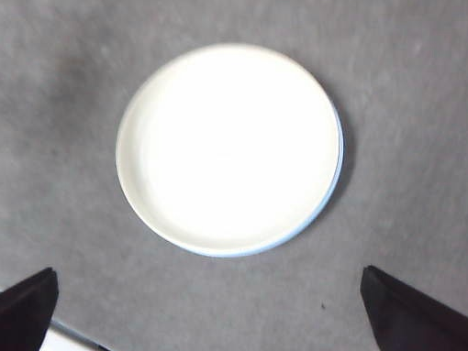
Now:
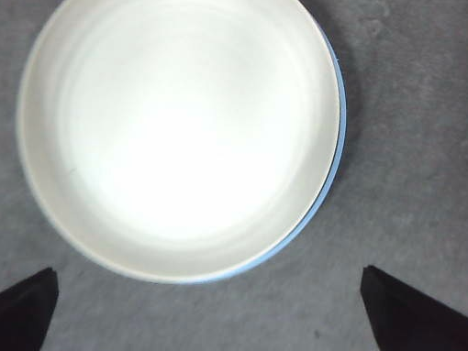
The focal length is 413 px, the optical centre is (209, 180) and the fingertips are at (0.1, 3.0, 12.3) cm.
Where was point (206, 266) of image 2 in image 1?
[234, 245]
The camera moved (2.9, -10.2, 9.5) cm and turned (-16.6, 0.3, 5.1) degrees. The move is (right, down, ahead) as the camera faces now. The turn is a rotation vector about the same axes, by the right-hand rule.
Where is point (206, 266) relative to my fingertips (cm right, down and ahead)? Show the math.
Same point in image 1: (234, 245)
Lens distortion: small
Corrected for the turn = (234, 245) rotated by (16.6, -0.3, -5.1) degrees = (232, 122)
Disparity in y = 122 − 266 = -144 px
Pixels from centre = 122 − 180 = -58 px
Depth = (focal length × move down − pixels from centre × move ahead) ÷ disparity = (413 × (-10.2) − (-58) × 9.5) ÷ (-144) = (-4212.6 − (-551)) ÷ (-144) = -3661.6 ÷ (-144) = 25.4 cm
Right of the camera = (x − centre x) × depth ÷ focal length = (206 − 209) × 25.4 ÷ 413 = -0.2 cm
Down from the camera = (y − centre y) × depth ÷ focal length = (266 − 180) × 25.4 ÷ 413 = 5.3 cm
From the fingertips = (right, down, depth) − fingertips = (-0.2, 5.3, 25.4) − (0.1, 3.0, 12.3) = (-0.3, 2.3, 13.1) cm
If I closed now, would that point be between the fingertips? no
